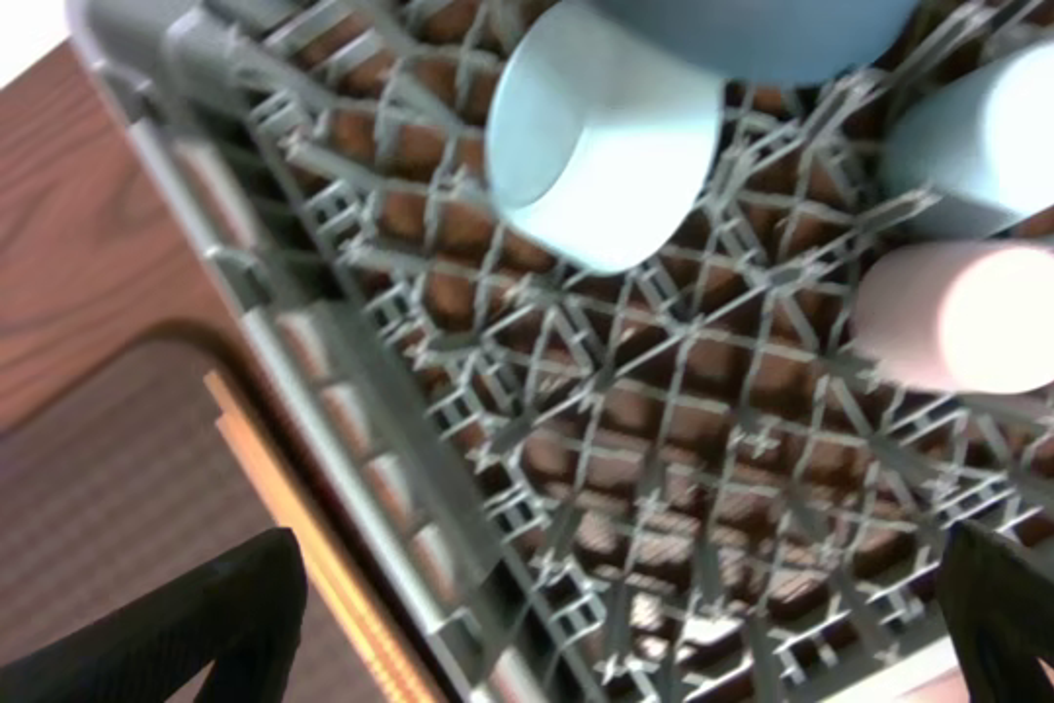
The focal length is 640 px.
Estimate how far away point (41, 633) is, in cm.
39.1
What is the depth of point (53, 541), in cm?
38.8
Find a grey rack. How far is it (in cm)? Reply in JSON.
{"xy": [631, 469], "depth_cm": 35.5}
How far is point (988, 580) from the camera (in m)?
0.081
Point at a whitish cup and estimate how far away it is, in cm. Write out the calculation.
Location: (606, 108)
Opposite edges: (539, 243), (649, 46)
Apparent size = √((649 − 539)² + (243 − 46)²) = 226 px
Real size ≈ 8.9 cm
Depth = focal length × real size ÷ apparent size = 640 × 8.9 ÷ 226 = 25.2 cm
